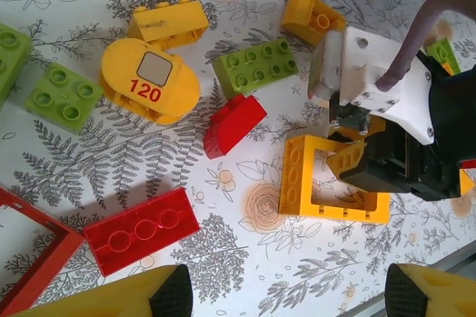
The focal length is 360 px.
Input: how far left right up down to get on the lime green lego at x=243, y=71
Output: left 3.2 cm, then up 0.8 cm
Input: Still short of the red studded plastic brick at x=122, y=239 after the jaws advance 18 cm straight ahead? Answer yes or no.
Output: no
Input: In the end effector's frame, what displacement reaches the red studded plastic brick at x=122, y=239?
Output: left 10.0 cm, then down 7.1 cm, then forward 10.1 cm
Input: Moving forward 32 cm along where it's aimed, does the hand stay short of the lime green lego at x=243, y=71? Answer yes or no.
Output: no
